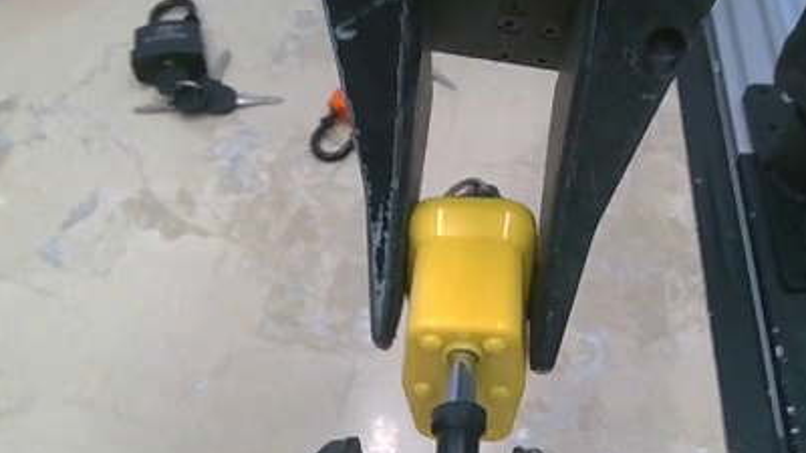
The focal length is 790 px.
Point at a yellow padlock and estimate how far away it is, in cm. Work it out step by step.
Location: (472, 250)
Endpoints: (410, 315), (524, 320)
Span in pixels = √((524 - 410)² + (320 - 315)²) = 114 px
Actual span ≈ 2.3 cm
Distance from the camera = focal length · actual span / span in pixels = 790 · 2.3 / 114 = 15.9 cm
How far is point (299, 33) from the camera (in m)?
0.670
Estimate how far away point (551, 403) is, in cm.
48.8
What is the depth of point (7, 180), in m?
0.574
